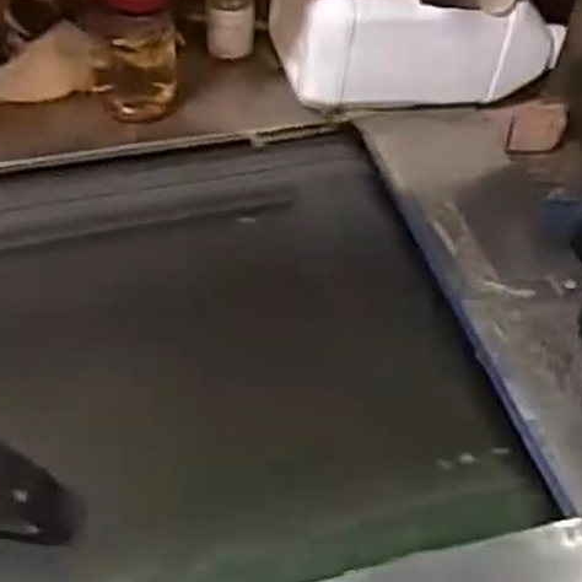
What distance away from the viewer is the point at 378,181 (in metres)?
0.909

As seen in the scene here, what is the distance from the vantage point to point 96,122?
3.181 ft

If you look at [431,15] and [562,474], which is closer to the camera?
[562,474]

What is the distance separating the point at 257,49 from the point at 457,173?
280mm

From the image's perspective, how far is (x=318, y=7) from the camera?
88.0 cm

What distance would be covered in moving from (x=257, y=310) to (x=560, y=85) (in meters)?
0.416

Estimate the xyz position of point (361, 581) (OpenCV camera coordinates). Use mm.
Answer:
(47, 195, 608)

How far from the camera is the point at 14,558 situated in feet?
2.287

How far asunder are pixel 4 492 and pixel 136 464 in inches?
8.27

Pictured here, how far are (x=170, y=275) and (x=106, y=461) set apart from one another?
181 mm

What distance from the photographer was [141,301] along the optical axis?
85.7 cm

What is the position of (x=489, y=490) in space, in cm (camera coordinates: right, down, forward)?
(14.9, 15.0, 68.5)

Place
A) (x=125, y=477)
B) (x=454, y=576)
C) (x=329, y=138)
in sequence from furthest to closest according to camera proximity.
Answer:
(x=329, y=138)
(x=125, y=477)
(x=454, y=576)

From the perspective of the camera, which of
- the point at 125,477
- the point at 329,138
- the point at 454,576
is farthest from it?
the point at 329,138

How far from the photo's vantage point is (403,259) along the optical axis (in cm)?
84.8

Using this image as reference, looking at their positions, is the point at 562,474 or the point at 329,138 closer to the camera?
the point at 562,474

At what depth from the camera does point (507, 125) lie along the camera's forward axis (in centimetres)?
100.4

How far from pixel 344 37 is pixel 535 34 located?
21.0cm

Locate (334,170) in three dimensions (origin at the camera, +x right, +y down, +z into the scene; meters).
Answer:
(0.044, -0.122, 0.925)

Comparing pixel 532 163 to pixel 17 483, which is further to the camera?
pixel 532 163

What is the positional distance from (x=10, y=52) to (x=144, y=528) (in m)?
0.528

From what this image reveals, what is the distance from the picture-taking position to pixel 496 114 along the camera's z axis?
3.267 ft

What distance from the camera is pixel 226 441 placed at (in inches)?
33.58
